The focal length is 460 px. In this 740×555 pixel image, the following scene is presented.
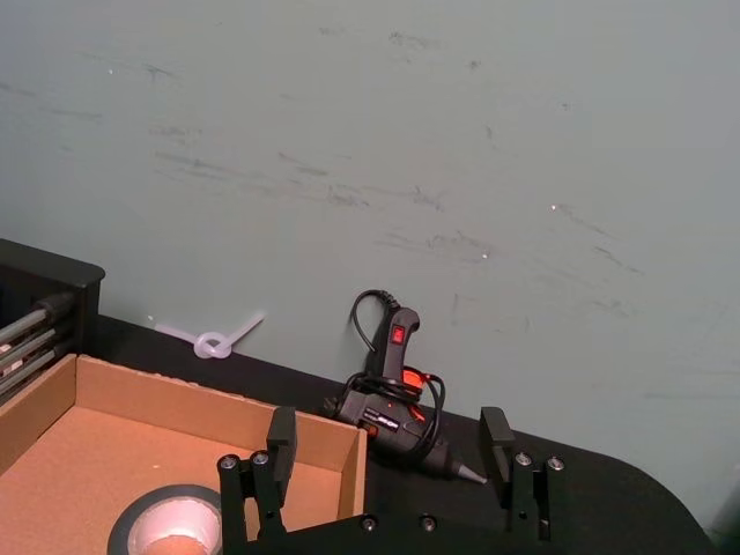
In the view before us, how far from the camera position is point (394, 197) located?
346 millimetres

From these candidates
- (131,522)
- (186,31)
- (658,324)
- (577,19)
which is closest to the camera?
(131,522)

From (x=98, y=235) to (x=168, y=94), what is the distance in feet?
0.45

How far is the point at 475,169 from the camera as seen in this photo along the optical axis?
0.33 m

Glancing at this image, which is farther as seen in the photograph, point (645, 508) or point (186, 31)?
point (645, 508)

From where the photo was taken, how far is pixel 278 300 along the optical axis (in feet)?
1.27

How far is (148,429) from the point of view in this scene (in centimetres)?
30.4

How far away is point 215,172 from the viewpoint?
1.159 feet

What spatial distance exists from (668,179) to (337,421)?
294 millimetres

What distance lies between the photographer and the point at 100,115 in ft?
1.14

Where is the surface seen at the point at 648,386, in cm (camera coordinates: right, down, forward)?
(23.7, 8.8, 38.8)

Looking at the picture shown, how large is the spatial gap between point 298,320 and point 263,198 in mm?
107

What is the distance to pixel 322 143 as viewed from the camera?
0.34 meters

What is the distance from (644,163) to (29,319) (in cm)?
40.8

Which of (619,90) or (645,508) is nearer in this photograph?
(619,90)

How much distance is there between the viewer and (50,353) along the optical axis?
0.28m

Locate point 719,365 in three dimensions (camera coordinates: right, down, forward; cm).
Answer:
(28.9, 6.8, 37.5)

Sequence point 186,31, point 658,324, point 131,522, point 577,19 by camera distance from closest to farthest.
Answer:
point 131,522, point 577,19, point 186,31, point 658,324

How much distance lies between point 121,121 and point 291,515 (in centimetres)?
31.0

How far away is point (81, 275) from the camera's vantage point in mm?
293

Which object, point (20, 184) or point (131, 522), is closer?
point (131, 522)

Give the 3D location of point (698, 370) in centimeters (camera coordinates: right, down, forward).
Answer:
(27.4, 7.3, 37.8)

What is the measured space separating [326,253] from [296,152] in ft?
0.27
